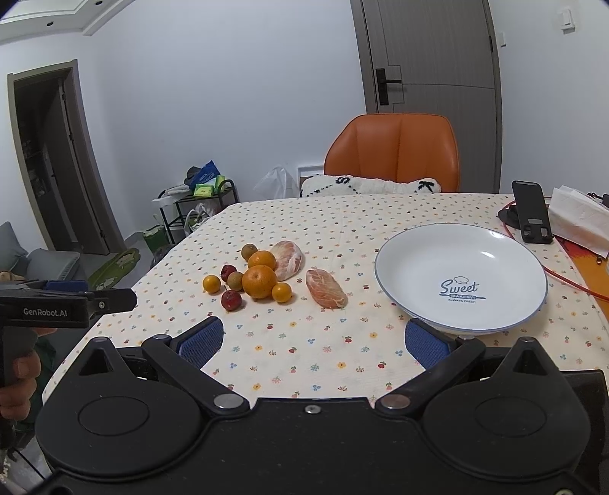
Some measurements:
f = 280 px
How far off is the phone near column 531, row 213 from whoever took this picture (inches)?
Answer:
Maybe 15 inches.
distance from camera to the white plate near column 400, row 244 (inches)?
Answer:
The white plate near column 400, row 244 sits about 14 inches away.
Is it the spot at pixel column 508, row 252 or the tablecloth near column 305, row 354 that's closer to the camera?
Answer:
The tablecloth near column 305, row 354 is nearer.
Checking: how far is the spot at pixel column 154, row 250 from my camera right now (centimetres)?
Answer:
Depth: 204 centimetres.
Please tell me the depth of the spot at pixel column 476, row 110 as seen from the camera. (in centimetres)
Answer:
That's 140 centimetres.
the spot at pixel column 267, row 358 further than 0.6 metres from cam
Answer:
No
